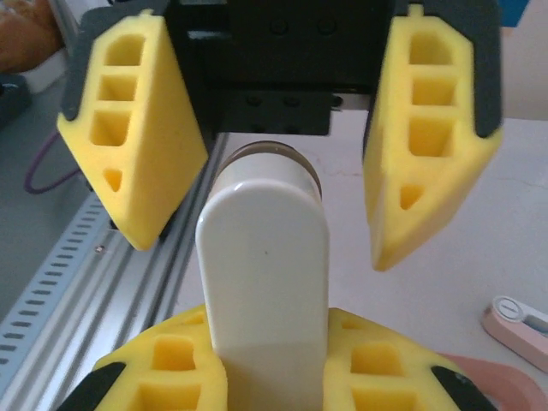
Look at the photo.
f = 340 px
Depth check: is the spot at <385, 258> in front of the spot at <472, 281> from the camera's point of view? Yes.
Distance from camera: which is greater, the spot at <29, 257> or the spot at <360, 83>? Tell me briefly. The spot at <29, 257> is further.
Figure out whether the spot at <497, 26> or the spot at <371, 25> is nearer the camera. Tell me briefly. The spot at <497, 26> is closer to the camera.
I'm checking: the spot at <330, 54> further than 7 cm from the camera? Yes.
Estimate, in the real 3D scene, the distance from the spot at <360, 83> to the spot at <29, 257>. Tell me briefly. Looks like 38.6 cm.
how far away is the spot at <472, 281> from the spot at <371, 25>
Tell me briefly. About 33.2 cm apart.
